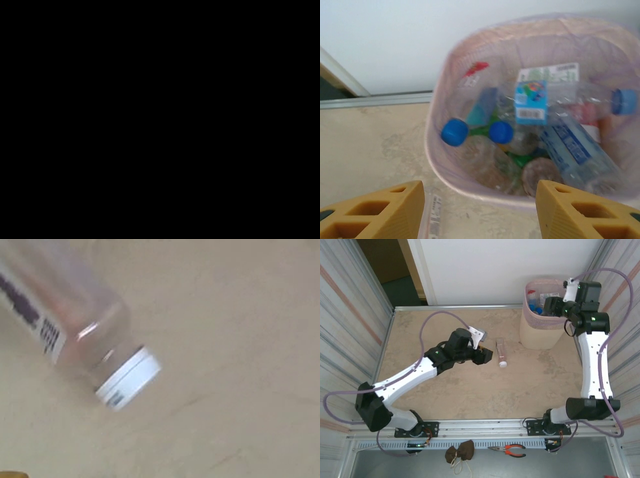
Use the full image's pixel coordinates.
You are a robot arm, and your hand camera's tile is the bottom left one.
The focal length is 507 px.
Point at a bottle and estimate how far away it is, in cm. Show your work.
Pixel: (44, 297)
Opposite edges: (17, 319), (83, 258)
Span in the image = √((83 − 17)² + (319 − 258)²) = 90 px
Actual span ≈ 5.4 cm
Distance from the camera = focal length × actual span ÷ span in the image = 507 × 5.4 ÷ 90 = 30.4 cm
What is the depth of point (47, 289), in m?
0.284
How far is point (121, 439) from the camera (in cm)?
32.2
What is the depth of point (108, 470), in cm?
31.1
